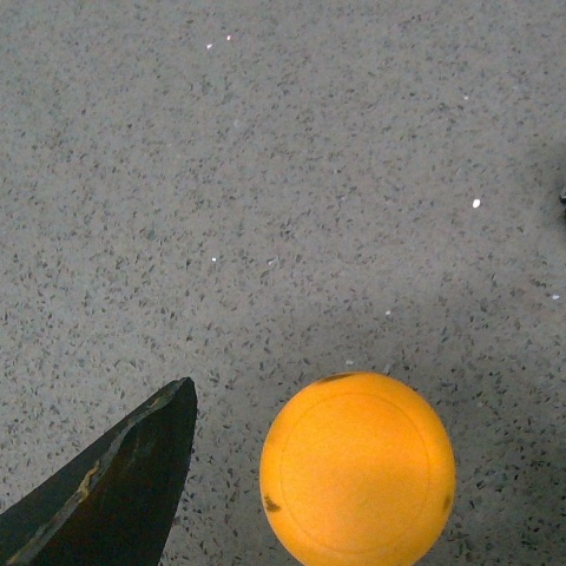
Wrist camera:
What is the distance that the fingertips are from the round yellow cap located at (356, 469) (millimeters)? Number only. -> 19
